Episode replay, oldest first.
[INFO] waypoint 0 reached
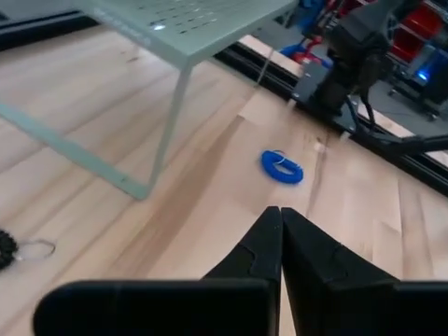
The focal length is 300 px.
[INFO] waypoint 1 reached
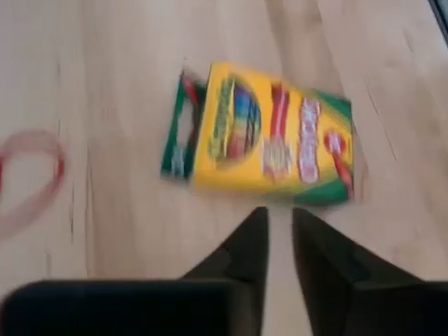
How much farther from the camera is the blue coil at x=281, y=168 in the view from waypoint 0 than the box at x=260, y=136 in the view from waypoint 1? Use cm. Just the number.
21.7
